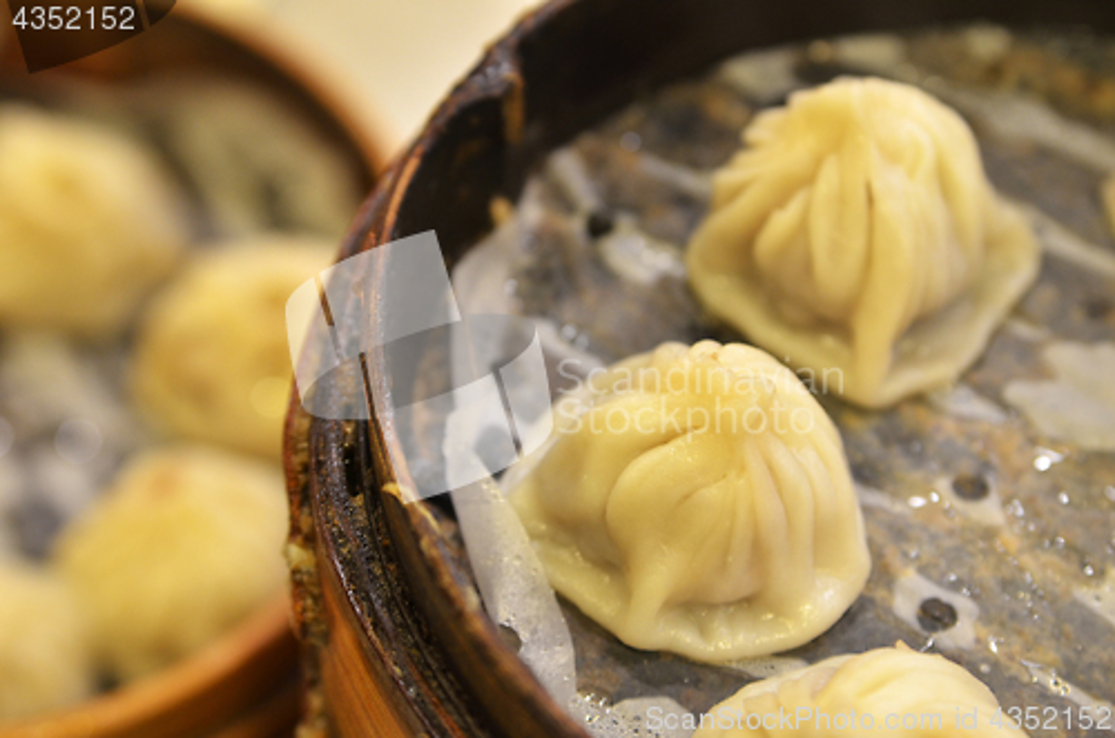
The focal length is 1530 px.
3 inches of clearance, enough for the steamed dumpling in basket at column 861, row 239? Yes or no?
Yes.
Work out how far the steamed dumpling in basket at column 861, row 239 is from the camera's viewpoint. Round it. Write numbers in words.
Nine inches.
